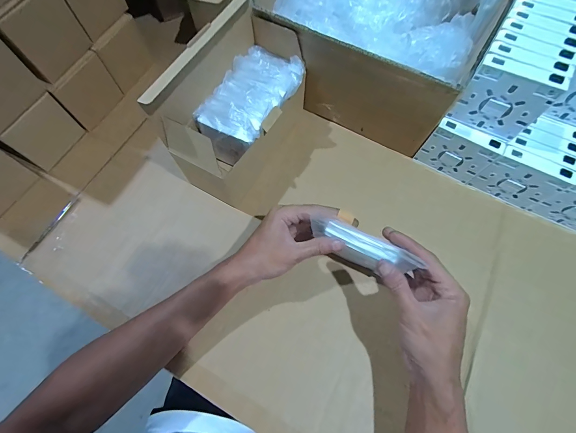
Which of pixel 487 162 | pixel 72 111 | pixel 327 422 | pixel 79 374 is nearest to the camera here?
pixel 79 374

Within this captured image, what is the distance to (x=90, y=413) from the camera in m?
0.299

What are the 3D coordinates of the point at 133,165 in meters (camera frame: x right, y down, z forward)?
(-0.259, -0.085, 0.476)

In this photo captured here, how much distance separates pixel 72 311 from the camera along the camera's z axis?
1160 millimetres

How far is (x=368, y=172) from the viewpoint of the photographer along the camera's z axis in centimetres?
47.2

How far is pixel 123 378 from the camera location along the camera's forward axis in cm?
31.0

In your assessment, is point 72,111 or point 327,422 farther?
point 72,111

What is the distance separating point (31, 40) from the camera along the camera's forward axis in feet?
1.194

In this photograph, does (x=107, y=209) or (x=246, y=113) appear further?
(x=107, y=209)

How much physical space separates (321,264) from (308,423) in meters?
0.186

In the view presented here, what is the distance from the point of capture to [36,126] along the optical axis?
41.5 centimetres

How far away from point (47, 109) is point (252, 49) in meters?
0.319

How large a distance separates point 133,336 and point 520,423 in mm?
451

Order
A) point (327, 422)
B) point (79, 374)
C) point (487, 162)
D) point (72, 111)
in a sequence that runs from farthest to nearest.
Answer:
point (72, 111) → point (487, 162) → point (327, 422) → point (79, 374)

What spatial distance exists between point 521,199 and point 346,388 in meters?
0.360

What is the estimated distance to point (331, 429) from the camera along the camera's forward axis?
355 mm

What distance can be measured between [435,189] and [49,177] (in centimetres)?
61.1

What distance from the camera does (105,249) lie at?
1.386 feet

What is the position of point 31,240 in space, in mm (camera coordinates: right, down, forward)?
(-381, 35, 422)

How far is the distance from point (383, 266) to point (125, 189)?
398 mm

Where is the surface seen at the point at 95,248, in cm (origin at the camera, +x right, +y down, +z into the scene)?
(-28.2, 4.6, 42.0)

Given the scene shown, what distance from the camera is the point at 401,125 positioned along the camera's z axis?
0.430m

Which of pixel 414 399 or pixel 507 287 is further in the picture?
pixel 507 287
